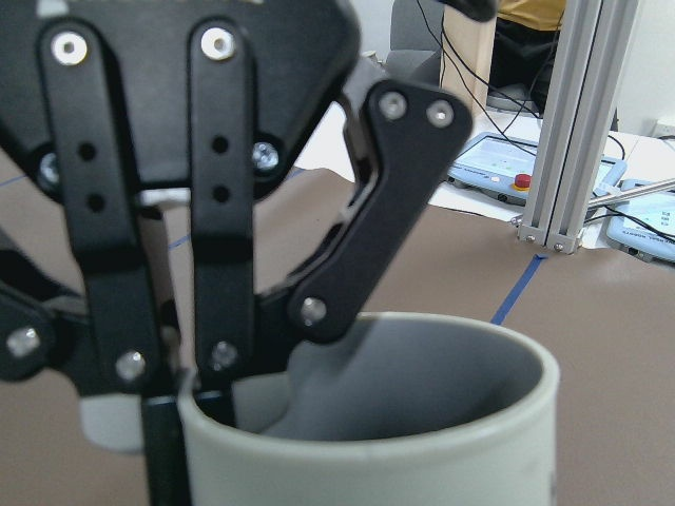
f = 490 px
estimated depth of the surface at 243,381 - 0.107 metres.
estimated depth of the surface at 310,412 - 0.152 metres.
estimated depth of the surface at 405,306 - 0.518 metres.
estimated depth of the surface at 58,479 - 0.375 metres.
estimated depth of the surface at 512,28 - 1.430 metres.
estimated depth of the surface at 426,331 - 0.150 metres.
